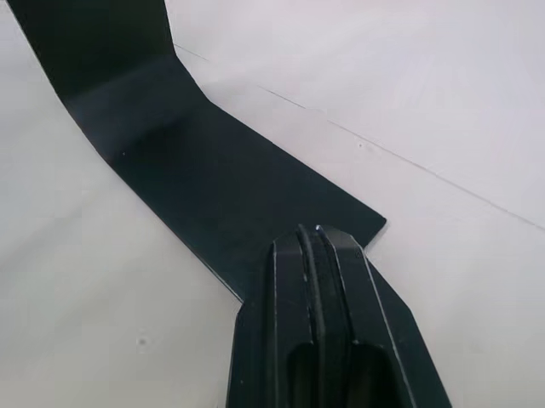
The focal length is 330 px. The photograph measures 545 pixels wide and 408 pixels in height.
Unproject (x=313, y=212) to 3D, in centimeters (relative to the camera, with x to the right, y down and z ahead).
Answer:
(1.4, 0.4, 11.0)

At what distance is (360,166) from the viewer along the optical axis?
127 mm

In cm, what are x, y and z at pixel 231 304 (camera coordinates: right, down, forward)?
(-1.1, 2.9, 9.3)

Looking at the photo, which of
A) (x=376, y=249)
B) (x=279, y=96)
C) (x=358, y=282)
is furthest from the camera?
(x=279, y=96)

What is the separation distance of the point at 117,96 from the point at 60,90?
1.8 centimetres

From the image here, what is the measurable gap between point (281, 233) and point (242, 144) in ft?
0.135

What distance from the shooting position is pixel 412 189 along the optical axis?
12.1 centimetres

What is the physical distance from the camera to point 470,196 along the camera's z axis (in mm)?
120

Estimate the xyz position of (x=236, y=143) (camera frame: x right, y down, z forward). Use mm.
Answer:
(-14, -22, 125)

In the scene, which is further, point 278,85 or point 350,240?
point 278,85

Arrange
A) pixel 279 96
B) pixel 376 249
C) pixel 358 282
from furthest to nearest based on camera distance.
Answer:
pixel 279 96
pixel 376 249
pixel 358 282

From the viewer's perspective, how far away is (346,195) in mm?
116

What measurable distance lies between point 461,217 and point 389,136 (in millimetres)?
43

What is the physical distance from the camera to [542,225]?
0.113 metres

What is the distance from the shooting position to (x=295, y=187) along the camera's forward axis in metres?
0.116

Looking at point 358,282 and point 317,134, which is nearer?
point 358,282

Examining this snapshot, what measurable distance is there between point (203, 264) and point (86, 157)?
0.070 m

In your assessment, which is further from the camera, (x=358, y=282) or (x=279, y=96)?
(x=279, y=96)

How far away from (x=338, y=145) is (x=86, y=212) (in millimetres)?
96

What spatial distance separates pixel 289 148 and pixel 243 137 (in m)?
0.019

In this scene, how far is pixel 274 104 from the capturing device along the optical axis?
0.481 feet

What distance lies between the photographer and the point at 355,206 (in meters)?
0.113

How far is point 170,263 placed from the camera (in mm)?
100
